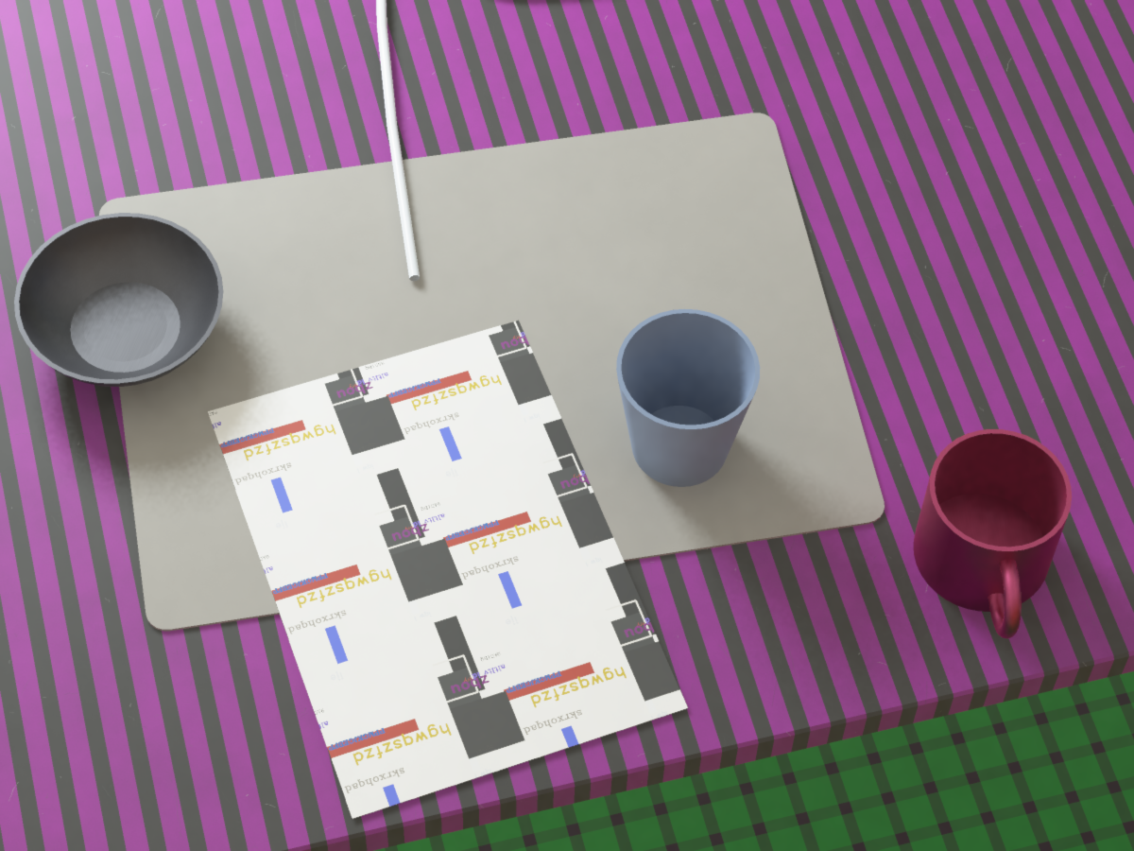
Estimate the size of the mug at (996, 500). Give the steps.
Physical size: about 11.1 cm
Edge pixels: (959, 605), (1020, 434)
Size in pixels = sqrt((1020 - 959)^2 + (605 - 434)^2) = 182 px
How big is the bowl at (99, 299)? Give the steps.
Physical size: about 13.1 cm
Edge pixels: (14, 299), (222, 299)
Size in pixels = 222 - 14 = 208 px
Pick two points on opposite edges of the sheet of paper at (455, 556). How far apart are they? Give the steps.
Physical size: about 20.9 cm
Edge pixels: (282, 618), (599, 506)
Size in pixels = sqrt((599 - 282)^2 + (618 - 506)^2) = 336 px
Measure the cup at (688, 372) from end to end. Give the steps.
Physical size: about 10.9 cm
Edge pixels: (676, 309), (709, 478)
Size in pixels = sqrt((709 - 676)^2 + (478 - 309)^2) = 172 px
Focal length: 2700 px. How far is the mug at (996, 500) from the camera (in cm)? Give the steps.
Distance = focal length * physical size / size in pixels = 2700 * 11.1 / 182 = 164.7 cm
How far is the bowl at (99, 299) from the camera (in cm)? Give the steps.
Distance = focal length * physical size / size in pixels = 2700 * 13.1 / 208 = 170.0 cm
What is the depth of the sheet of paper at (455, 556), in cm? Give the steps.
Distance = focal length * physical size / size in pixels = 2700 * 20.9 / 336 = 167.9 cm
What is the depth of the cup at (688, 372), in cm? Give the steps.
Distance = focal length * physical size / size in pixels = 2700 * 10.9 / 172 = 171.1 cm
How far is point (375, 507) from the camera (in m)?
1.681
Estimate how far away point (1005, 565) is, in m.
1.595
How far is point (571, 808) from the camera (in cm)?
254.5
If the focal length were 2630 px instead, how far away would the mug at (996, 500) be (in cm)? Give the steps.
Distance = focal length * physical size / size in pixels = 2630 * 11.1 / 182 = 160.4 cm
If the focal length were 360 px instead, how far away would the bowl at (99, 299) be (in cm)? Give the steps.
Distance = focal length * physical size / size in pixels = 360 * 13.1 / 208 = 22.7 cm
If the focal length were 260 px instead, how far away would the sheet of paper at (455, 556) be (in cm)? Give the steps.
Distance = focal length * physical size / size in pixels = 260 * 20.9 / 336 = 16.2 cm
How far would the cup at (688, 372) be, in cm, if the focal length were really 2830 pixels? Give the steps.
Distance = focal length * physical size / size in pixels = 2830 * 10.9 / 172 = 179.3 cm
